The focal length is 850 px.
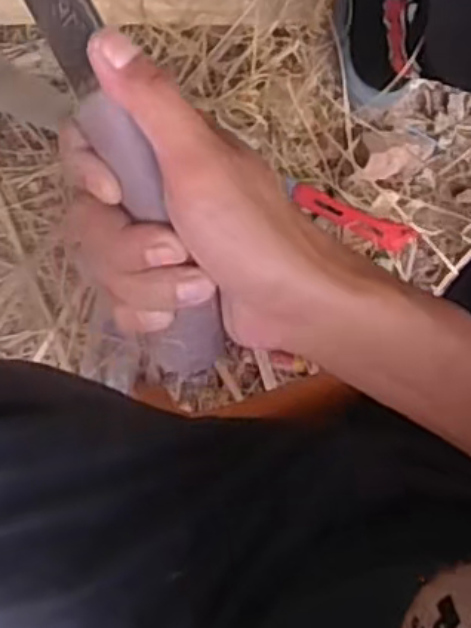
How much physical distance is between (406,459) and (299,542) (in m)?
0.083

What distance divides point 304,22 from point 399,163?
0.585ft

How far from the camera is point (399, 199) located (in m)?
0.931

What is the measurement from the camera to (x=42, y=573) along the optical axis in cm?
51.3

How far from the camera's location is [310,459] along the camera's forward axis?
57.8cm

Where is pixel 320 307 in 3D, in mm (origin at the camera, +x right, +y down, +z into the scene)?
(34, -4, 342)

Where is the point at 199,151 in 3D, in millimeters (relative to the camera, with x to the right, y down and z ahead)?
(-13, -61, 310)

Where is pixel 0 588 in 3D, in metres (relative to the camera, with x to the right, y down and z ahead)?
(-0.130, 0.147, 0.515)

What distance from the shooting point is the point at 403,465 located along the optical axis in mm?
560

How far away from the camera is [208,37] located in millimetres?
873

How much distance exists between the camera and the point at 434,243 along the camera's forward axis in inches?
36.08

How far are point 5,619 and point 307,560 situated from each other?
0.580ft

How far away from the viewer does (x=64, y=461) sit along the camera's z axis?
0.504 meters

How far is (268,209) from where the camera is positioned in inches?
12.77

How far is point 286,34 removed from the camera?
85.4 centimetres
